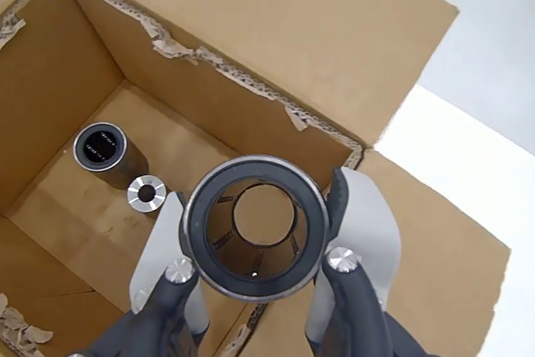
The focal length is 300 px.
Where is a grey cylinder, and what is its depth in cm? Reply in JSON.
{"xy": [102, 149], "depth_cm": 31.1}
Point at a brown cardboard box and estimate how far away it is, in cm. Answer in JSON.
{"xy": [200, 18], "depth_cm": 22.1}
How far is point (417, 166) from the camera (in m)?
0.380
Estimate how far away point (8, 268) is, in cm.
24.0
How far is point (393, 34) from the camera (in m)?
0.211
